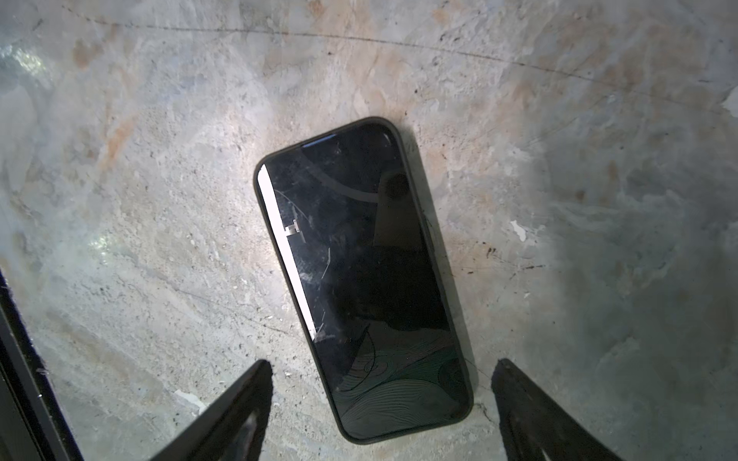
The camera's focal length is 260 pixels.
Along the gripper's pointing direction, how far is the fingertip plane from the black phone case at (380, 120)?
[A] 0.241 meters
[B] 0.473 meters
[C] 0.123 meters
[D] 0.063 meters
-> D
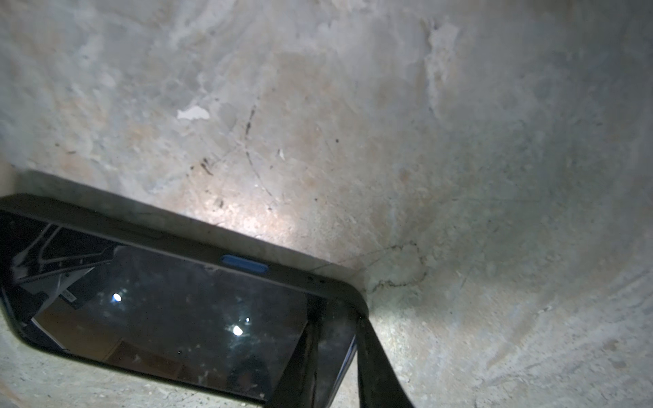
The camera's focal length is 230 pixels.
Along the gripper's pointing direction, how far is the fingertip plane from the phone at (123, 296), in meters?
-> 0.010 meters
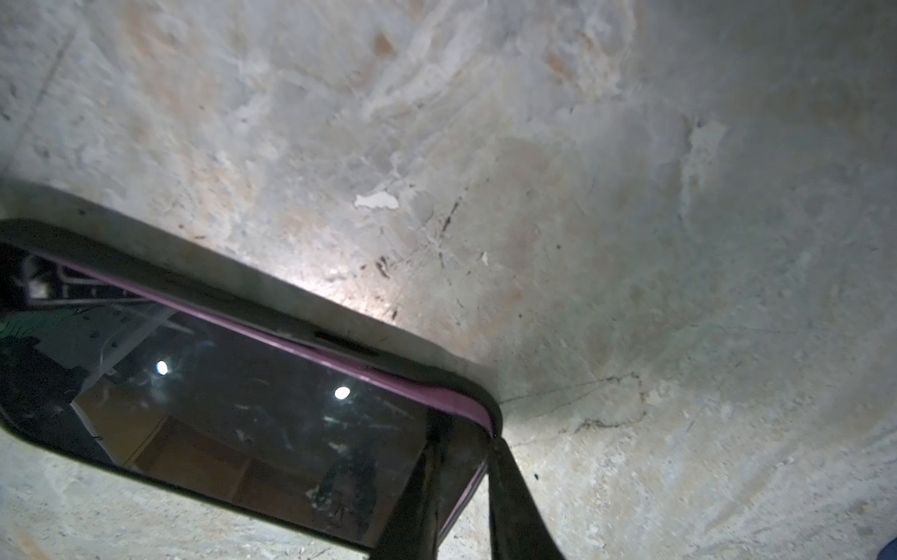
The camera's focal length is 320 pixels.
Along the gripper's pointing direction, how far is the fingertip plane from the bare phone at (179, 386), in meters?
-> 0.013 meters
